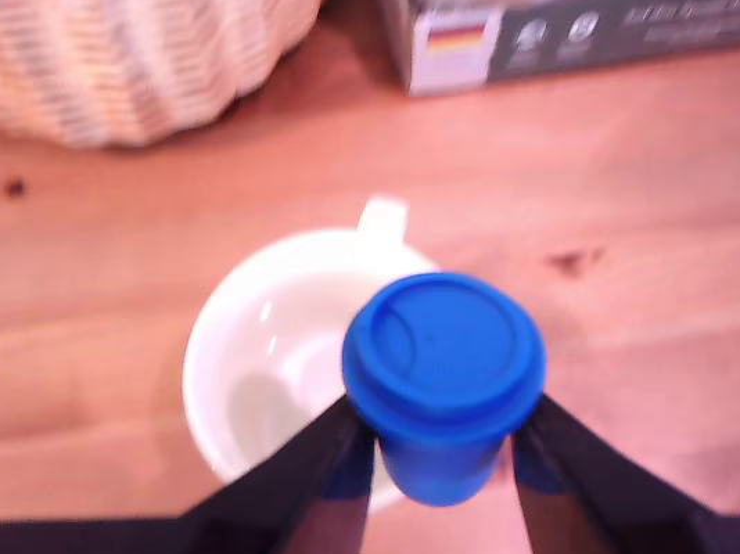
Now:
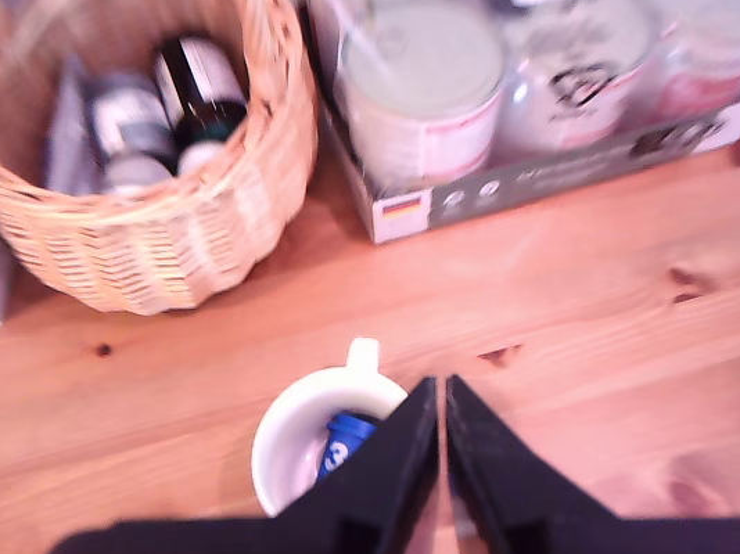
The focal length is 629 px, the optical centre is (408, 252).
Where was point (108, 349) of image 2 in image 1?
[20, 189]
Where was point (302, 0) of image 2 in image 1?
out of view
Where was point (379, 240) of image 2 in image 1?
[416, 86]
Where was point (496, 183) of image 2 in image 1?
[594, 20]
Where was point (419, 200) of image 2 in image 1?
[482, 28]
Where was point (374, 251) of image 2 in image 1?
[408, 105]
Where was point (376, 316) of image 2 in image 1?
[402, 190]
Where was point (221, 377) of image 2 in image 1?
[175, 246]
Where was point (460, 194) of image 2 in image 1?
[541, 29]
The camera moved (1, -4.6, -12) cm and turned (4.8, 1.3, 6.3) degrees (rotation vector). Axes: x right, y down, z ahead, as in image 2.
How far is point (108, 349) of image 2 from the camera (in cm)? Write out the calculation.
Same point in image 1: (20, 189)
Lens distortion: small
With the camera's turn undone = (20, 189) rotated by (-4.8, -1.3, -6.3) degrees = (-1, 285)
Shift in x = -1 - 108 = -109 px
Pixels from centre = -1 - 408 = -409 px
Depth = (focal length × move right - pixels from centre × move ahead) / shift = (629 × 1 - (-409) × (-12)) / (-109) = (629 - 4908) / (-109) = -4279 / (-109) = 39.3 cm
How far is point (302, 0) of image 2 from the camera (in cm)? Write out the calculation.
Same point in image 1: out of view, so can't triangulate
Depth by eye ≈ 43.7 cm
